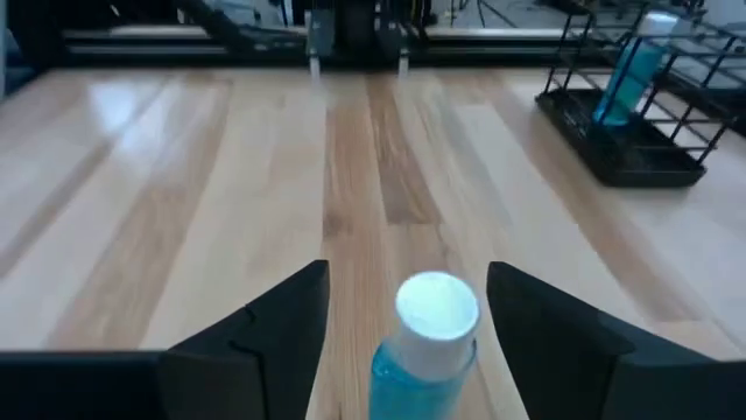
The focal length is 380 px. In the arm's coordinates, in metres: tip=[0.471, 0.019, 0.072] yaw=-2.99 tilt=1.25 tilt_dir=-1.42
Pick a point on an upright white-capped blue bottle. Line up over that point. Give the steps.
Upright white-capped blue bottle: pixel (426, 338)
Going straight down, the gripper lands at: (410, 274)
Error right in the image ≈ 0.002 m
Error up in the image ≈ -0.022 m
Image right, in the arm's axes = (cos(yaw), sin(yaw)) = (cos(-2.99), sin(-2.99)) = (-0.989, -0.151)
Image up, in the arm's axes = (-sin(yaw), cos(yaw)) = (0.151, -0.989)
Move = error right * image right + error up * image up = 0.002 * (-0.989, -0.151) + (-0.022) * (0.151, -0.989) = (-0.005, 0.021) m
New position = tip + move = (0.471, 0.019) + (-0.005, 0.021) = (0.466, 0.040) m
Length of the move = sqrt((-0.005)^2 + 0.021^2) = 0.022 m
Lined up to begin with (within 0.02 m)? 0.022 >= 0.02, so no
